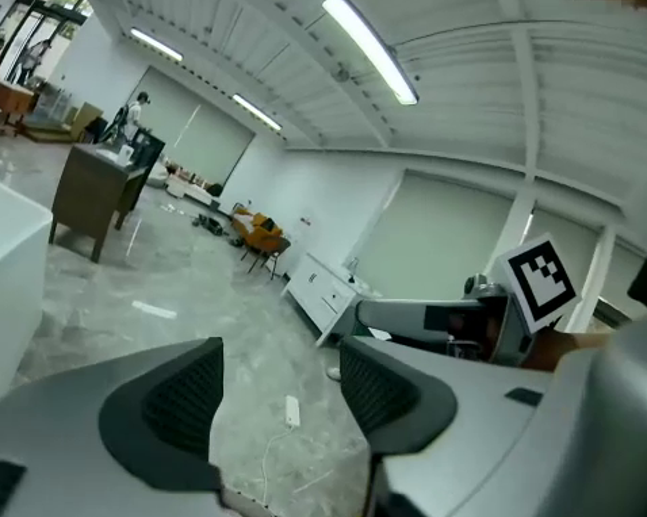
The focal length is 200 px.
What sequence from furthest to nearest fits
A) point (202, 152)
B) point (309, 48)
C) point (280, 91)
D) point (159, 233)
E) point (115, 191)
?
1. point (202, 152)
2. point (280, 91)
3. point (159, 233)
4. point (309, 48)
5. point (115, 191)

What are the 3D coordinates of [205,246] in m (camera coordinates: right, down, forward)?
(-1.733, -0.146, 2.693)

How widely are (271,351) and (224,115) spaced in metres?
5.061

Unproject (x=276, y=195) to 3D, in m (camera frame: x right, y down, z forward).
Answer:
(-1.162, -1.603, 4.943)

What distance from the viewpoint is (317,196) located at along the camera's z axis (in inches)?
154.94

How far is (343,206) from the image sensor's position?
3451 mm

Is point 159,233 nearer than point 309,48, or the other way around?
point 309,48

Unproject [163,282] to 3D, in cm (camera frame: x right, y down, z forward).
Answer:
(-136.4, 23.9, 144.2)

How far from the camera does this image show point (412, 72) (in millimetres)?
1560

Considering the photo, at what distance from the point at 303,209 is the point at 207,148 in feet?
9.379

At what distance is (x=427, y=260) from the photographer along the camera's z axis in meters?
2.485

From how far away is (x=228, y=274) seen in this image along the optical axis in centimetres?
246.5

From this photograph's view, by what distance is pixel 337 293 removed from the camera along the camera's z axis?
238.0cm

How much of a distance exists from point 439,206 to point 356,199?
4.184ft

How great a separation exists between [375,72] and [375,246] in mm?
2232

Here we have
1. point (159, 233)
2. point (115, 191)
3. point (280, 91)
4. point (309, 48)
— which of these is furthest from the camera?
point (280, 91)

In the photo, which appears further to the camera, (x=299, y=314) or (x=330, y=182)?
(x=330, y=182)

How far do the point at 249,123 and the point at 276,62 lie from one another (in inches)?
91.50

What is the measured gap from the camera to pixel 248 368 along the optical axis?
133.0 centimetres

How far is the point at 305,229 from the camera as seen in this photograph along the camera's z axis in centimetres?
366.8

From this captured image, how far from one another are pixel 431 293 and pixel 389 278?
22.26 inches

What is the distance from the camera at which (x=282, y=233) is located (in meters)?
4.074
